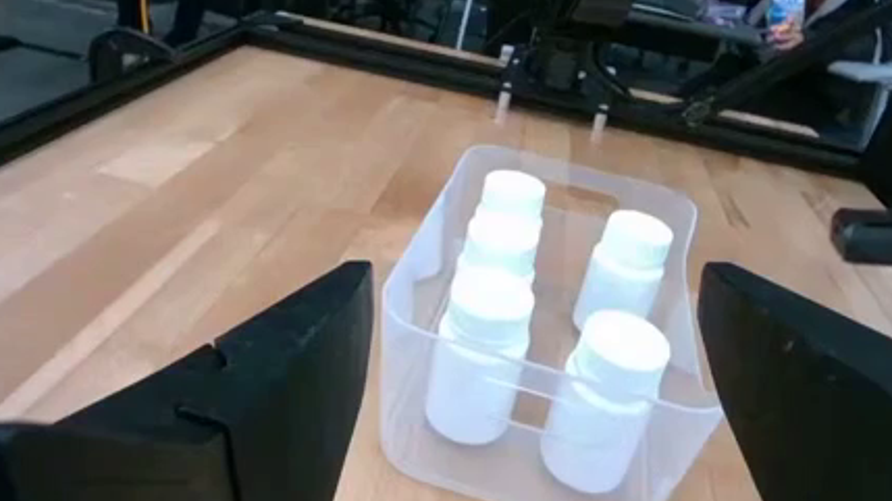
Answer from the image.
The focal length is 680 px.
the white bottle at <599, 416> grasp width: 3.3 cm
the white bottle at <599, 416> tip-to-tip length: 7.3 cm
camera depth of the white bottle at <599, 416>: 24.6 cm
